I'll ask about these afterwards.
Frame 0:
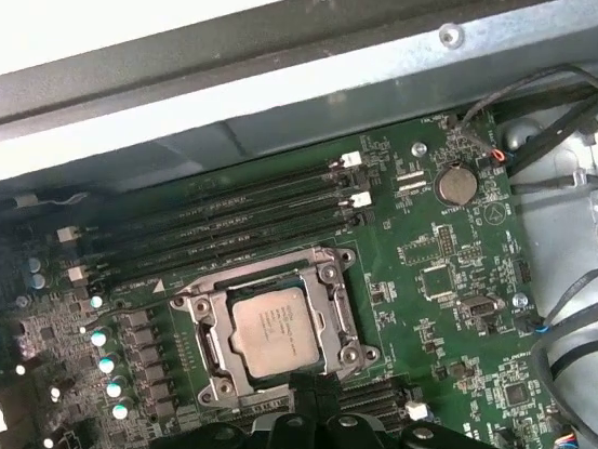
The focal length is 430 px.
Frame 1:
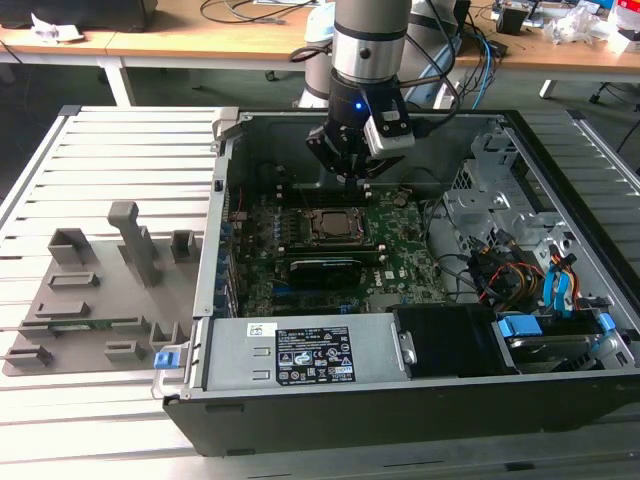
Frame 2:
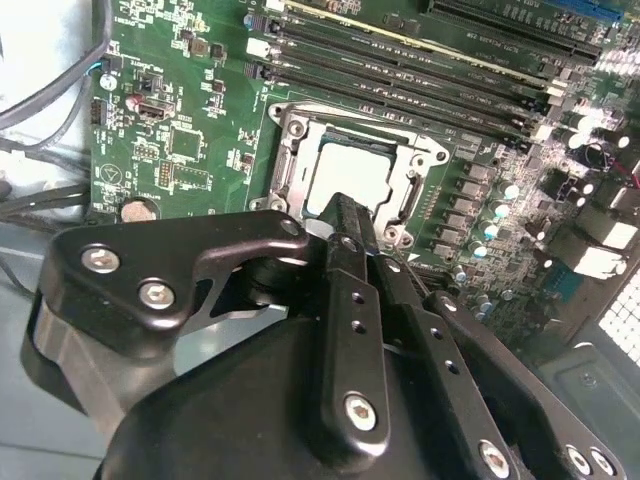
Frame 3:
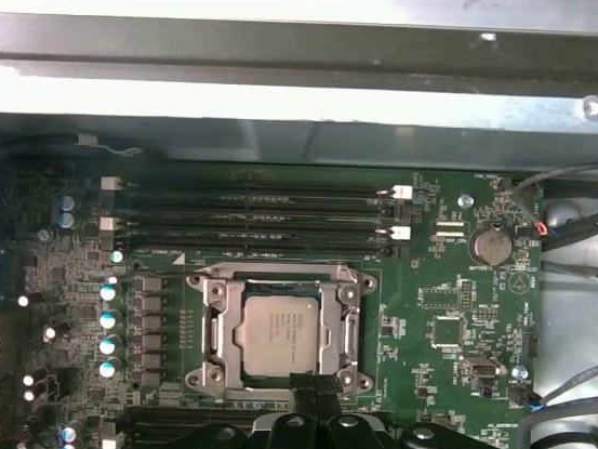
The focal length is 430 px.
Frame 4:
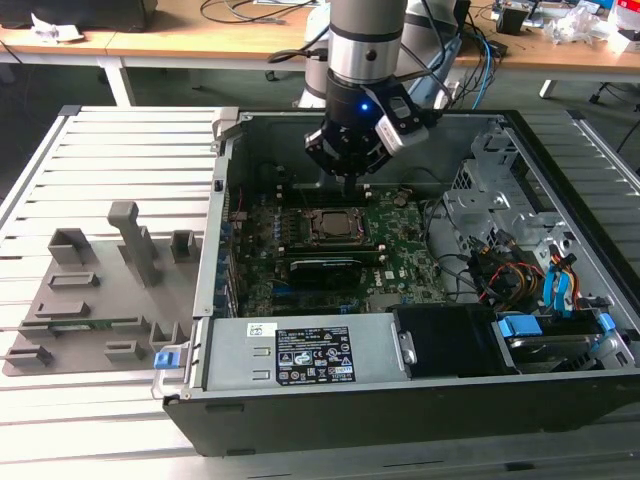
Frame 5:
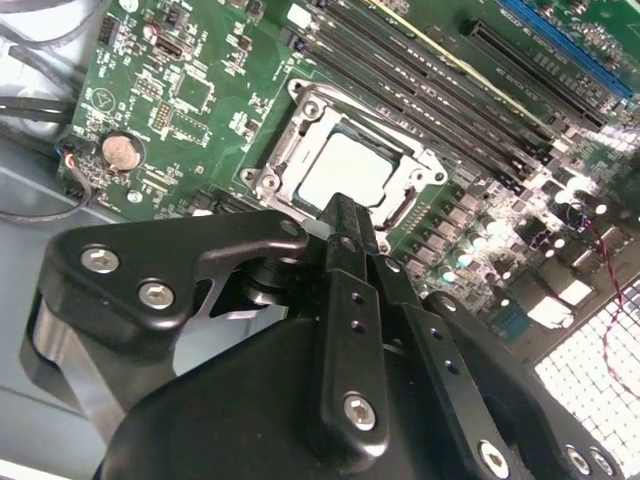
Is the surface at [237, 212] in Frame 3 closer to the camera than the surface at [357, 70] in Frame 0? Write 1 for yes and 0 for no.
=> 0
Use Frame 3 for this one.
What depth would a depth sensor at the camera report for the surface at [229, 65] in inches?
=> 3.3 inches
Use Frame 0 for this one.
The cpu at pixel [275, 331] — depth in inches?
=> 9.0 inches
